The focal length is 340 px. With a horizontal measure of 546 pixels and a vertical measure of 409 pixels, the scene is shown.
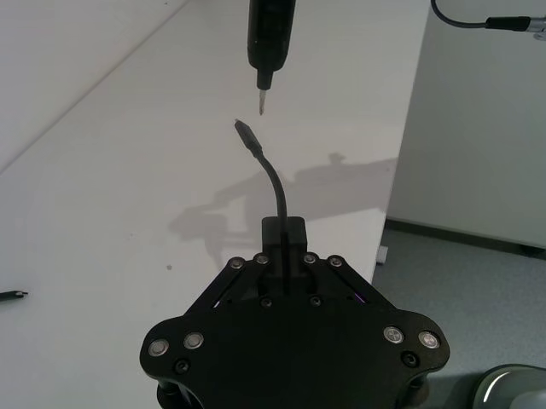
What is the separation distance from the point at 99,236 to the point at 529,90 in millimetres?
1056

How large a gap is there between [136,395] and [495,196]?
1.242m

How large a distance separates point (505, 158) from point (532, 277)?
1.737 ft

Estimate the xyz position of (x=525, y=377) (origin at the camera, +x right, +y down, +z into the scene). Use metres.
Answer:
(0.692, 0.470, 0.908)

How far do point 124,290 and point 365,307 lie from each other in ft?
0.882

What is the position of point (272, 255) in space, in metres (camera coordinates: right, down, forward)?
(0.000, 0.022, 0.153)

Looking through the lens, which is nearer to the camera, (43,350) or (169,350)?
(169,350)

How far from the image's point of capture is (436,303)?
1.207 metres

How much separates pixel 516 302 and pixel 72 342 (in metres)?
1.385

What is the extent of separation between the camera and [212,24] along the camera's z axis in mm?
685

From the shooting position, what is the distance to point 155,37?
696 mm

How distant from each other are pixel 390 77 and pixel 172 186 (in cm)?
31.9

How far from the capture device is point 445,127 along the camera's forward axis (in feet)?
3.367

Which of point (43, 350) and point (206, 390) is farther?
point (43, 350)

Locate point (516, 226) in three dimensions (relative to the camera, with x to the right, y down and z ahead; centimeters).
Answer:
(87.4, 7.3, 118.8)

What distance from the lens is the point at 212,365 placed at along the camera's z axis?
0.096m

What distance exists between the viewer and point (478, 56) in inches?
33.99

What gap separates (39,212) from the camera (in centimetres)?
40.4

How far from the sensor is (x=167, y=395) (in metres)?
0.099

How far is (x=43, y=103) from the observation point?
54.0 cm

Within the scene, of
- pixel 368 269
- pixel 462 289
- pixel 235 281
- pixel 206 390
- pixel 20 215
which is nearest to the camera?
pixel 206 390

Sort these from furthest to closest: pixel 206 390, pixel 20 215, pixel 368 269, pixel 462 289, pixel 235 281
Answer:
pixel 462 289 → pixel 20 215 → pixel 368 269 → pixel 235 281 → pixel 206 390

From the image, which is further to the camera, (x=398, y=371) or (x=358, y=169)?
(x=358, y=169)
